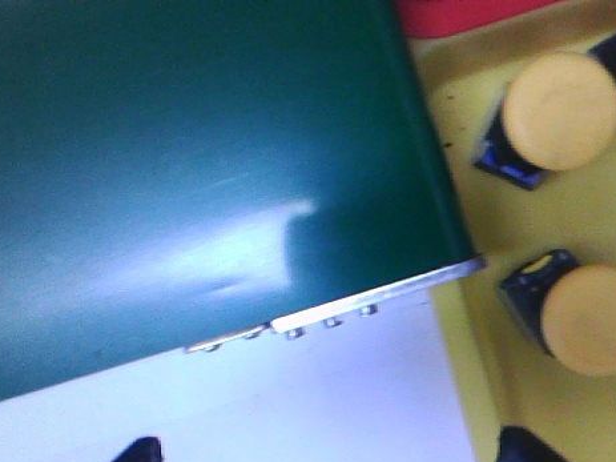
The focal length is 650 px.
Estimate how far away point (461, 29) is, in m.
0.257
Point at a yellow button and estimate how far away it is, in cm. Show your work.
Pixel: (563, 109)
Opposite edges: (522, 71), (602, 151)
Span in pixels = √((602 - 522)² + (151 - 71)²) = 113 px
True span ≈ 3.8 cm
Depth = focal length · true span / span in pixels = 650 · 3.8 / 113 = 21.9 cm
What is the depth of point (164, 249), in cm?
23.0
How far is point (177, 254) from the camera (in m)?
0.230
